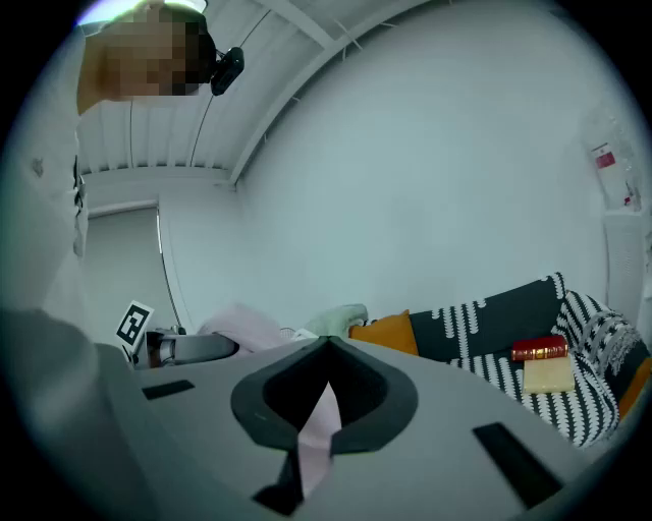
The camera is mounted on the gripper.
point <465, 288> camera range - 26.9 in
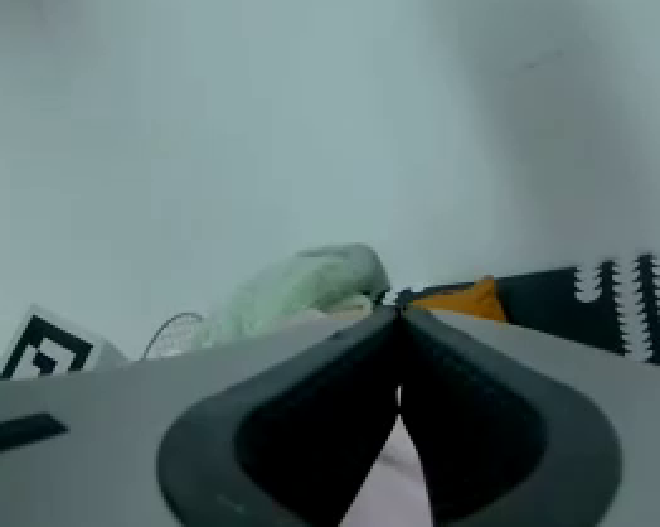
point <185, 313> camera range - 59.4 in
